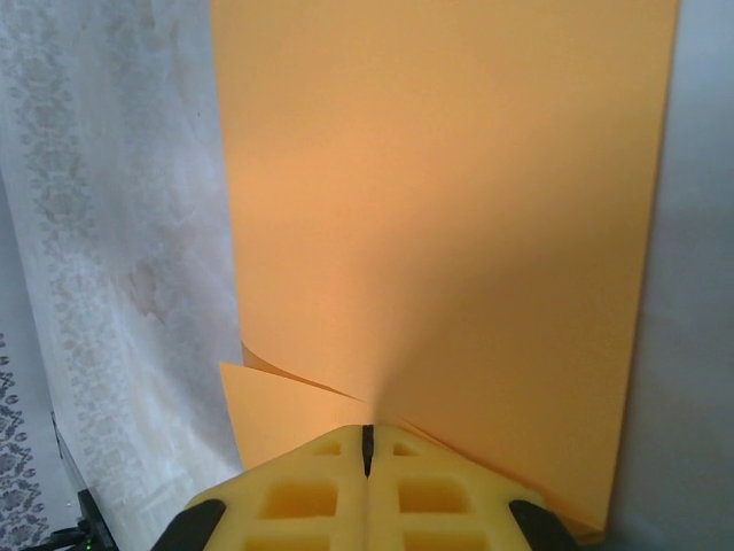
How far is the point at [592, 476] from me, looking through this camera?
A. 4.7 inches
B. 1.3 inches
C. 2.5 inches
C
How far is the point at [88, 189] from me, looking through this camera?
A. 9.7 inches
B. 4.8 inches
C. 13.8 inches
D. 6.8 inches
A
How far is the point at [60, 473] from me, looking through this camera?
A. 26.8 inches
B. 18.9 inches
A
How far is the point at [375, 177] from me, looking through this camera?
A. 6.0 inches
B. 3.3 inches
B
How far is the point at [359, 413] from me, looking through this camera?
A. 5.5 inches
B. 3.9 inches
B
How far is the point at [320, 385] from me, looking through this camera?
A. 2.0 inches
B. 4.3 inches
B
